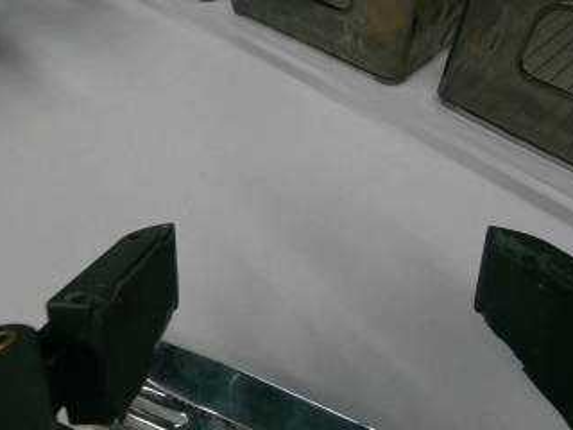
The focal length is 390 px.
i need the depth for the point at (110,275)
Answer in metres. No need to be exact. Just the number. 0.07
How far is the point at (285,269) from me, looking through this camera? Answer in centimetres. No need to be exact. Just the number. 15
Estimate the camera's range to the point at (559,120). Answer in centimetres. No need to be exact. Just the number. 17
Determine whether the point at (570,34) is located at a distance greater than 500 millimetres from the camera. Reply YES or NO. NO
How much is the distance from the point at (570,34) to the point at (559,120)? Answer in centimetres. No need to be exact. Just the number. 12
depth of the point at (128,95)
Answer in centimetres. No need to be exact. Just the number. 23
